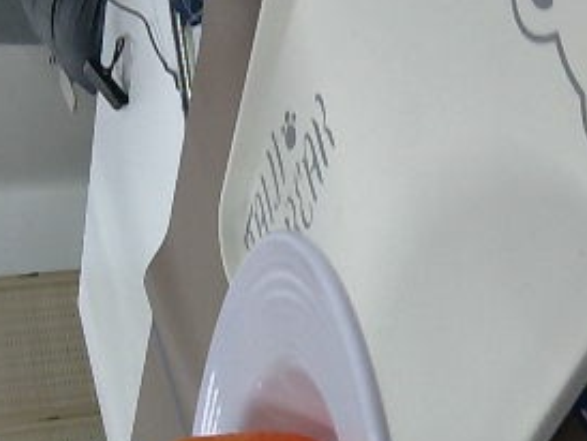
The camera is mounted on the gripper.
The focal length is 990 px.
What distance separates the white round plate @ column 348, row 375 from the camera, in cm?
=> 16.9 centimetres, roughly.
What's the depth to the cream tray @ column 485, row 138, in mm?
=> 324 millimetres, roughly.
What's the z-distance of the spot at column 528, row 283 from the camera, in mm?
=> Estimated at 304 millimetres.
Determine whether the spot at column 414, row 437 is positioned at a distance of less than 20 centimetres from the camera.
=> No
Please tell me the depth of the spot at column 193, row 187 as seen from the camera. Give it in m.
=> Somewhere near 0.654 metres.
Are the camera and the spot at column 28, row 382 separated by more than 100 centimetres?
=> Yes
